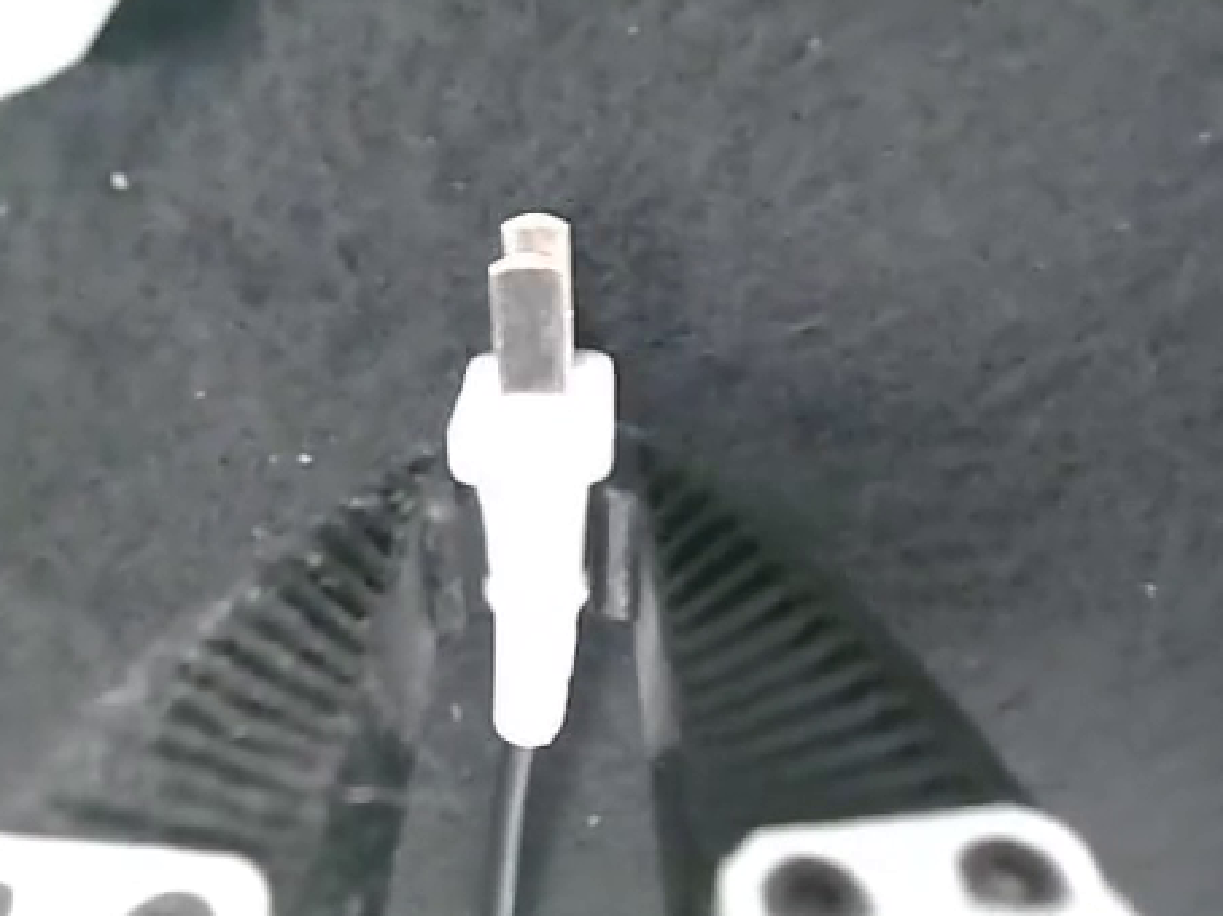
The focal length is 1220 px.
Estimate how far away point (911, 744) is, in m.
0.088
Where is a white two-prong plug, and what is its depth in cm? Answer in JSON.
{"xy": [532, 418], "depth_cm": 11.2}
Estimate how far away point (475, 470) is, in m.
0.115
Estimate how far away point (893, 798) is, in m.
0.082
